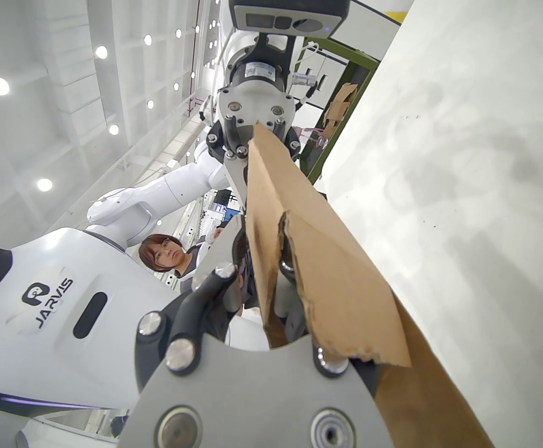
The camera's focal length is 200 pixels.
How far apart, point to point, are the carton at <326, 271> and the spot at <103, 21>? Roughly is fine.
I get 588 centimeters.
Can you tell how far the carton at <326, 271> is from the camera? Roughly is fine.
I'd estimate 7 centimeters.
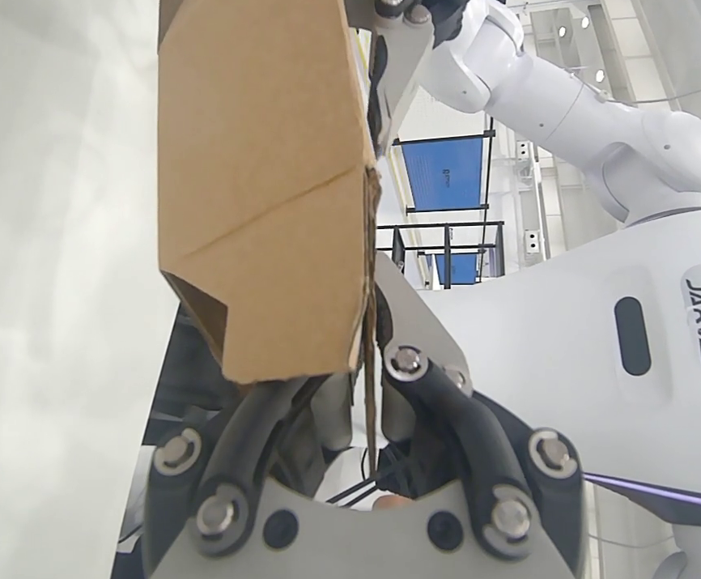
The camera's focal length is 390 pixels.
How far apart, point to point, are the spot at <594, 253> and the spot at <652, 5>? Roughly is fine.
I get 582 centimeters.
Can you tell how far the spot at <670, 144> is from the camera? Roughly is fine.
I'd estimate 40 centimeters.
